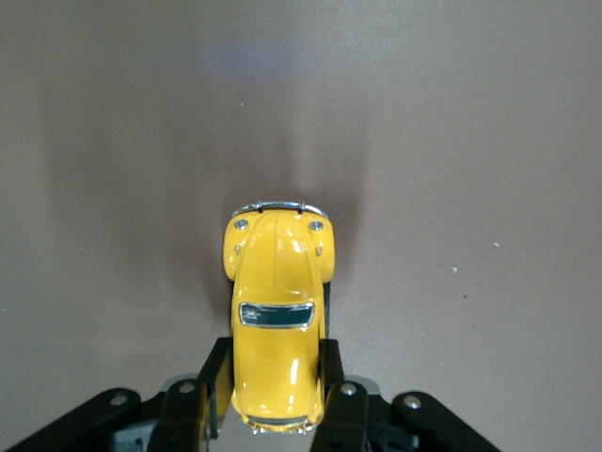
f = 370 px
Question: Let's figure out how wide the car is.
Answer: 0.038 meters

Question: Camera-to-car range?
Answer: 0.136 meters

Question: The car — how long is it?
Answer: 0.093 meters

